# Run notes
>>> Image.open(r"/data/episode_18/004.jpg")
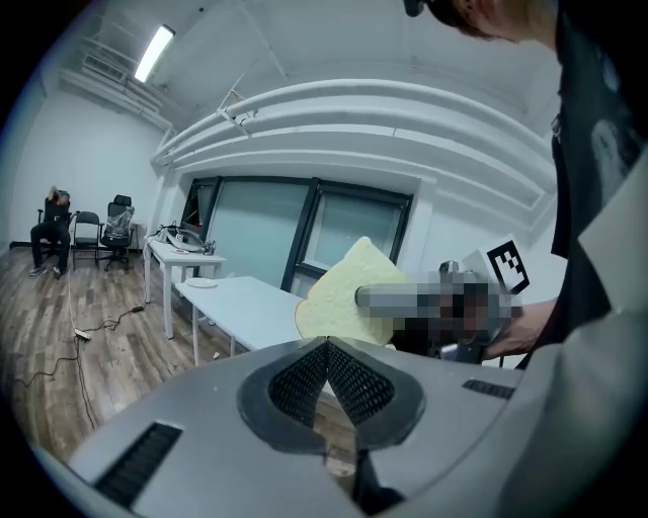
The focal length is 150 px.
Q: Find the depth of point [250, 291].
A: Approximately 0.88 m.
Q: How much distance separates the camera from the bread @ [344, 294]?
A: Approximately 0.17 m.
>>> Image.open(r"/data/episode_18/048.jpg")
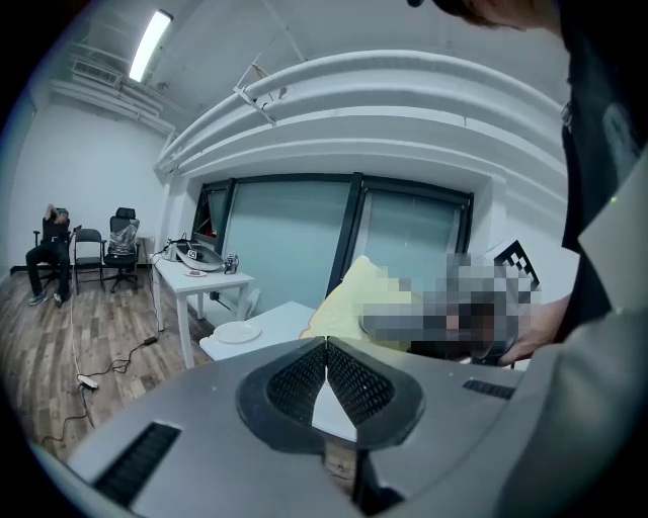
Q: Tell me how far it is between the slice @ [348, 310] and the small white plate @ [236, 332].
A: Approximately 0.53 m.
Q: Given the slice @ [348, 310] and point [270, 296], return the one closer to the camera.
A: The slice @ [348, 310].
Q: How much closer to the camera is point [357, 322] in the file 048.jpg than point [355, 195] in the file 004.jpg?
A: 1.14 m.
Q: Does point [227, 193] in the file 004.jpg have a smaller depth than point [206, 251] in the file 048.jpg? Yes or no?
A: No.
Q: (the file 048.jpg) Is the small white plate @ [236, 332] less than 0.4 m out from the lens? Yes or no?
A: No.
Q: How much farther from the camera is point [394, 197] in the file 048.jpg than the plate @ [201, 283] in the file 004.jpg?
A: 0.40 m.
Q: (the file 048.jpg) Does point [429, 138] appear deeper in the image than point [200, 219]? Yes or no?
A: No.
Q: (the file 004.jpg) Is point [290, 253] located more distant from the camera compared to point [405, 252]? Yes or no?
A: Yes.
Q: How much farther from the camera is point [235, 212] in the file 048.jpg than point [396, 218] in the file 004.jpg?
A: 0.55 m.
